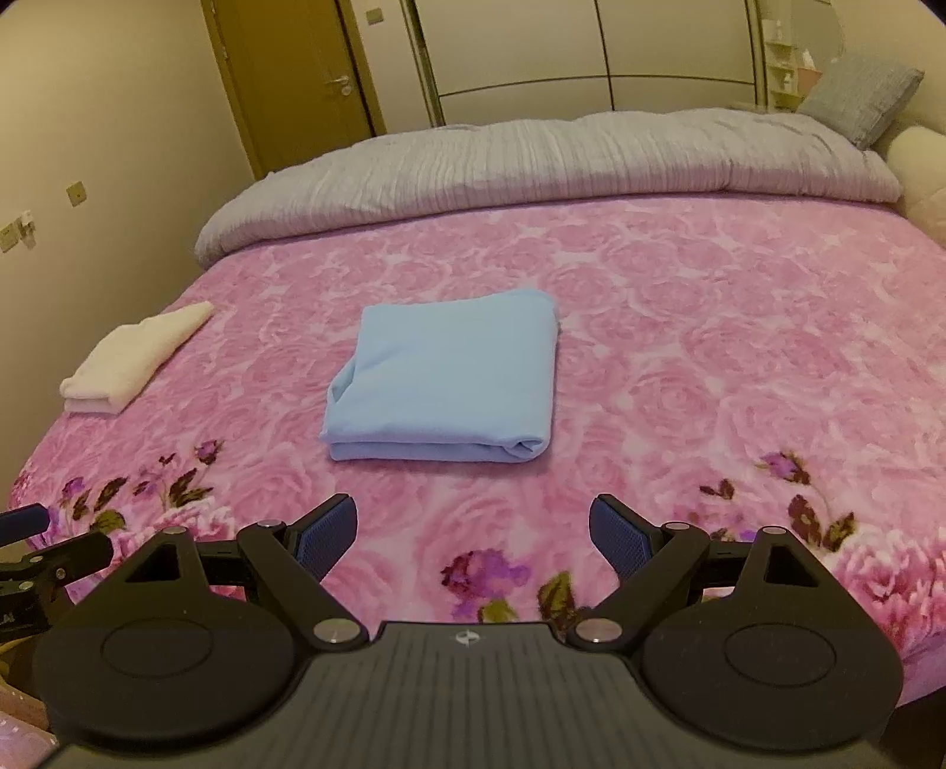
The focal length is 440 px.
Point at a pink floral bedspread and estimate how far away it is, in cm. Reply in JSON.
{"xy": [710, 332], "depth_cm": 47.5}
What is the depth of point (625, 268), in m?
0.63
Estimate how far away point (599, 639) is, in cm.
5.5
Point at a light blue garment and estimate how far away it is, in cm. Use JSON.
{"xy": [447, 379], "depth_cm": 42.2}
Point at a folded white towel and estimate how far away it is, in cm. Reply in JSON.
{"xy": [133, 358], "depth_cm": 63.6}
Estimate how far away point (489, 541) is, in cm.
32.3
